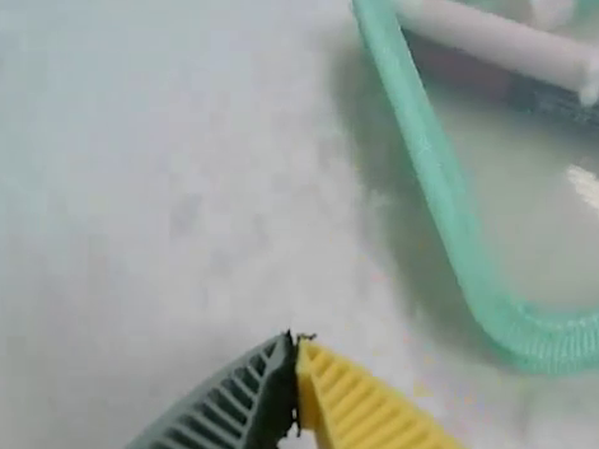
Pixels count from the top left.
Of pixel (62, 179) and pixel (412, 228), the more remote from the camera is pixel (62, 179).
From the viewpoint of this photo, pixel (202, 210) is 9.0 inches away.
In this image, the depth of pixel (548, 354) is roughly 6.5 inches.
Pixel (131, 178) is at a depth of 9.5 inches.
Pixel (265, 378) appears at a camera distance of 4.5 inches.
The z-distance from the camera to pixel (47, 289) is 9.2 inches.
The straight-line distance between pixel (412, 228) and pixel (548, 354) is 2.5 inches.
